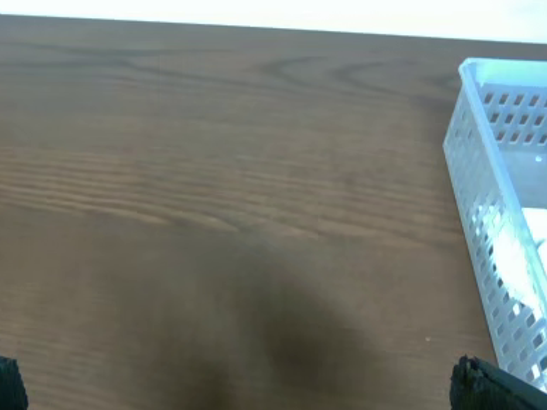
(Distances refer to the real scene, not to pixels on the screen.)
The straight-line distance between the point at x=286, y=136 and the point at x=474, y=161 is 7.1 inches.
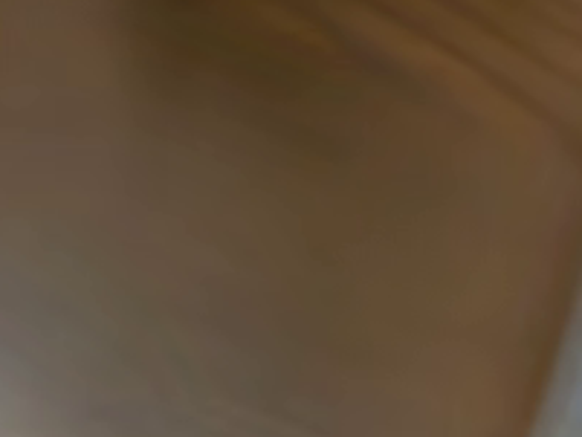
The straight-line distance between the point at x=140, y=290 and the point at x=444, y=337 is 4.5 inches.
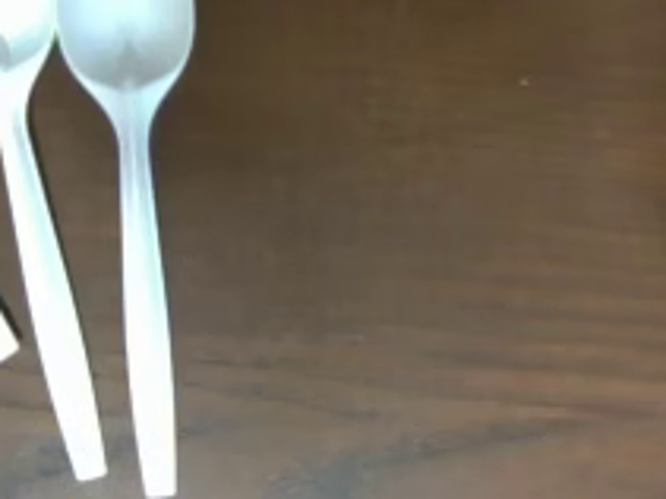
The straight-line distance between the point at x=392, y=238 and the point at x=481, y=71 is 2.2 inches.
